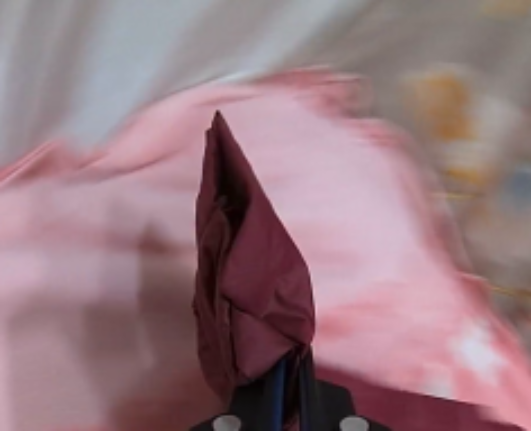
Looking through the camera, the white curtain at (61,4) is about 187 millimetres away.
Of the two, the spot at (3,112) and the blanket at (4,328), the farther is the spot at (3,112).
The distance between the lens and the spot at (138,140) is 298 millimetres.
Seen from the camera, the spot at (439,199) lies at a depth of 453 millimetres.
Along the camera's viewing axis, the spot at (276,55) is 369 millimetres out.
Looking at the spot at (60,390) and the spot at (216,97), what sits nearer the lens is the spot at (60,390).
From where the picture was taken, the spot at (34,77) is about 217 millimetres away.
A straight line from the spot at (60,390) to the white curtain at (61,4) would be 246 millimetres long.
